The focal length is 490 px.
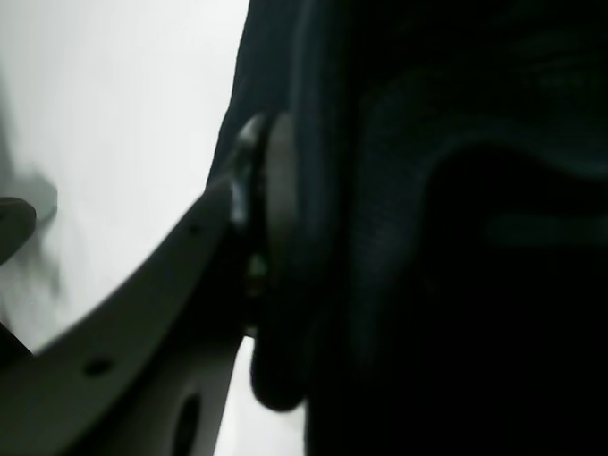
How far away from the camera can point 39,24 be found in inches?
13.70

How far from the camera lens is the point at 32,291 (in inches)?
14.42

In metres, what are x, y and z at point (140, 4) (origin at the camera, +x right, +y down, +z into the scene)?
(-0.095, -0.130, 0.280)

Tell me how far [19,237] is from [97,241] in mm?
64

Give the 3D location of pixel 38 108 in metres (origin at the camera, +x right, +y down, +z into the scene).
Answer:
(-0.190, -0.086, 0.354)

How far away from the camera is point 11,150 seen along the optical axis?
380 mm

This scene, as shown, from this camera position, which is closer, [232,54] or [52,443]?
[52,443]

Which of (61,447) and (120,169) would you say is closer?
(61,447)

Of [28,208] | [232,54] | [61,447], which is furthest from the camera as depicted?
[28,208]

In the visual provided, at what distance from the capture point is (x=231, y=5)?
0.237 m

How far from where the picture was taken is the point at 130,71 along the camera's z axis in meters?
0.287

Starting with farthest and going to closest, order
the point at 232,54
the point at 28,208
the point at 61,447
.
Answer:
the point at 28,208
the point at 232,54
the point at 61,447

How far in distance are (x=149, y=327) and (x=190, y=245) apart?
0.021 m

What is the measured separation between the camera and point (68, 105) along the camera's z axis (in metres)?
0.328

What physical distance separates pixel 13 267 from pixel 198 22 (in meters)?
0.252

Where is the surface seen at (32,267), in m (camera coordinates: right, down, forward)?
(-0.197, 0.028, 0.365)

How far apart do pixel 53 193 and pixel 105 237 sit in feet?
0.233

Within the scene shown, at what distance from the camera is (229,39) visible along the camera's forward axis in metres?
0.238

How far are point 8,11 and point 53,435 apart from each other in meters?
0.430

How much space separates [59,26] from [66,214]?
12.9 cm

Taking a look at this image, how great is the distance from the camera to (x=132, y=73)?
0.938 ft

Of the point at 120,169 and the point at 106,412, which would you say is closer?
the point at 106,412

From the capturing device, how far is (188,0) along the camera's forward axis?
0.256 meters
